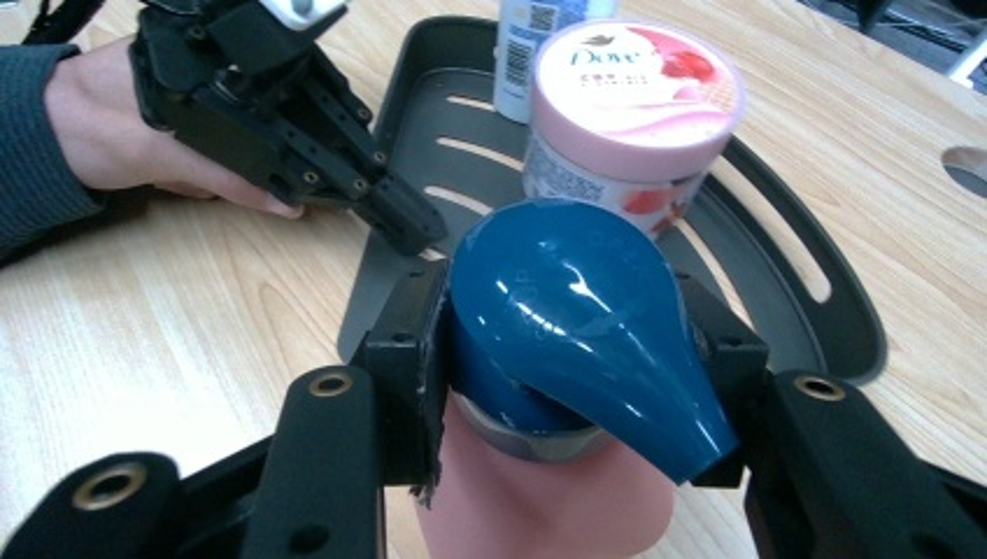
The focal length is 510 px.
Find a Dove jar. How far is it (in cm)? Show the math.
Pixel: (636, 87)
Edge pixels: (534, 90), (719, 152)
Size in pixels = √((719 - 534)² + (152 - 90)²) = 195 px
Actual size ≈ 8.4 cm
Distance = focal length · actual size / size in pixels = 510 · 8.4 / 195 = 22.0 cm
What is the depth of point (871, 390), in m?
0.227
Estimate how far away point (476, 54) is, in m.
0.327
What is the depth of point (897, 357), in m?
0.237
